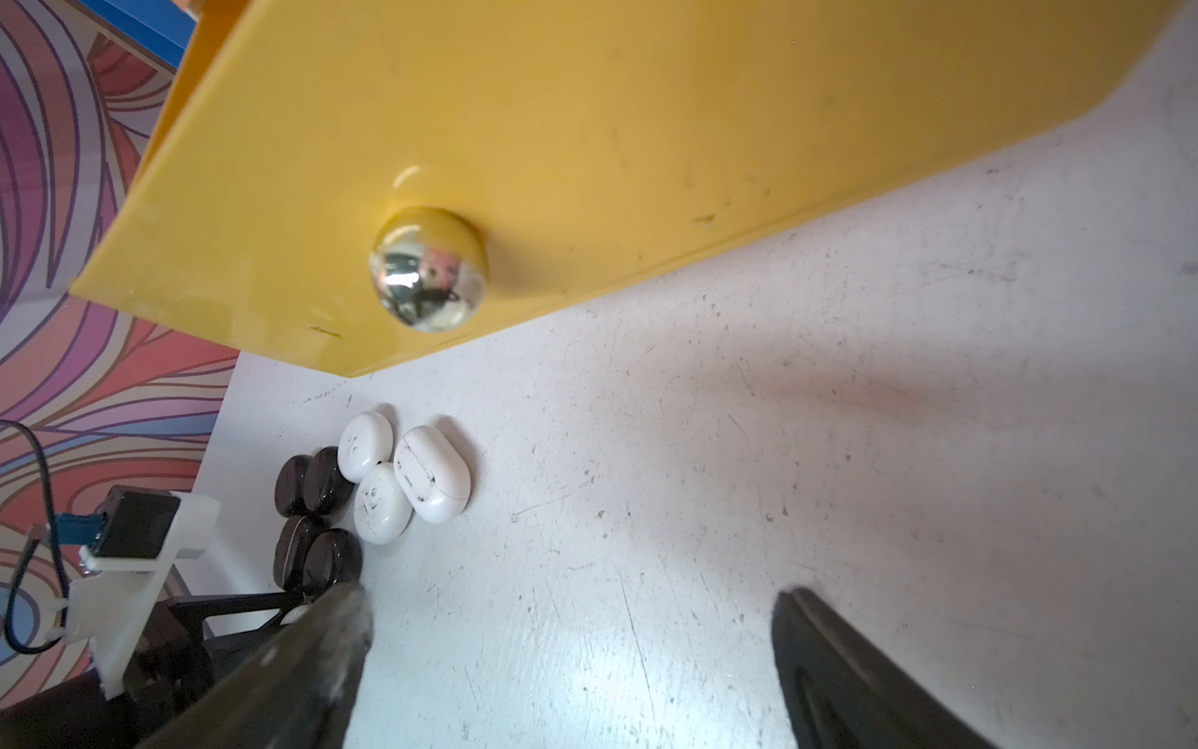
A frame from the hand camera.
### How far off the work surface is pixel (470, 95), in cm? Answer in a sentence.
Pixel (470, 95) is 16.0 cm above the work surface.

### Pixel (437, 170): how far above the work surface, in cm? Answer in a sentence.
Measured up from the work surface, pixel (437, 170) is at 15.3 cm.

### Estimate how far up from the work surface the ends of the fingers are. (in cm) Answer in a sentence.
The tool tip's height over the work surface is 9.6 cm.

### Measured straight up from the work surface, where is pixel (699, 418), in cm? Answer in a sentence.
Measured up from the work surface, pixel (699, 418) is at 0.0 cm.

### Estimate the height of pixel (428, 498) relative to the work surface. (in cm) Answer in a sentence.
Relative to the work surface, the height of pixel (428, 498) is 2.4 cm.

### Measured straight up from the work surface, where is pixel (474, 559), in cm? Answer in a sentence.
Measured up from the work surface, pixel (474, 559) is at 0.0 cm.

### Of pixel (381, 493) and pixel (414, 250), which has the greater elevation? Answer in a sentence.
The one that's higher is pixel (414, 250).

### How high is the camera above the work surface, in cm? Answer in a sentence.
The camera is 18.5 cm above the work surface.

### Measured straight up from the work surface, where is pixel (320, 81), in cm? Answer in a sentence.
Measured up from the work surface, pixel (320, 81) is at 17.1 cm.

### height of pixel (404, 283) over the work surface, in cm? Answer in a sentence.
Pixel (404, 283) is 15.0 cm above the work surface.

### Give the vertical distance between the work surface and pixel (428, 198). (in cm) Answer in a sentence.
Measured up from the work surface, pixel (428, 198) is at 15.0 cm.

